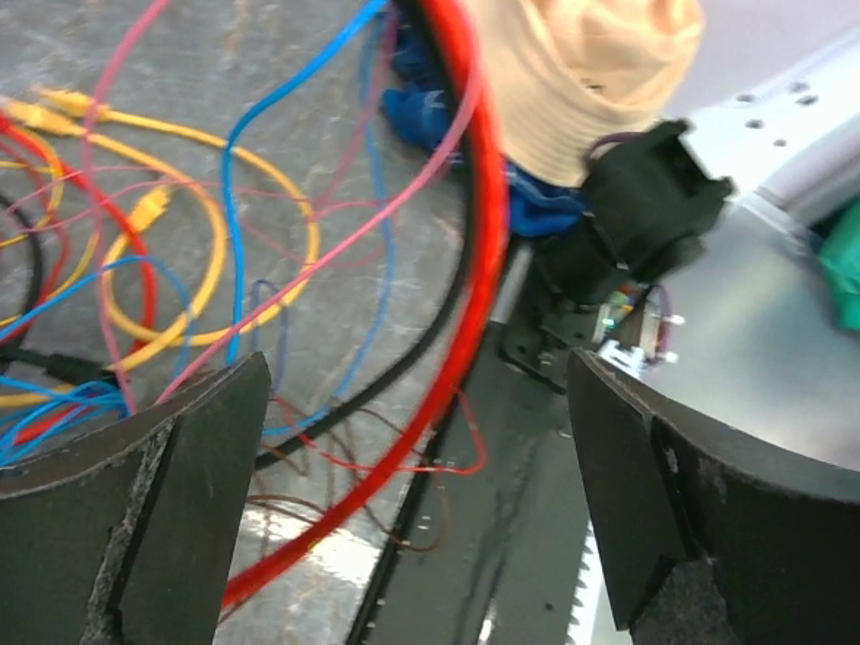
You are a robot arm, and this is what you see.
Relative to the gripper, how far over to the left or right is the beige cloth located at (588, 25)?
131 mm right, roughly.

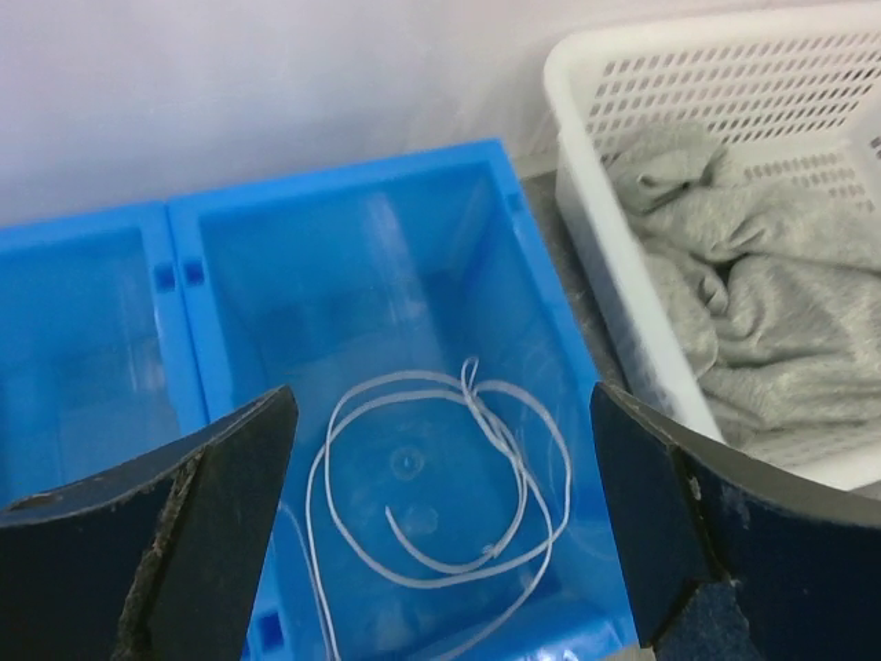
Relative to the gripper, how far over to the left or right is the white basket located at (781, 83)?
236 mm right, roughly.

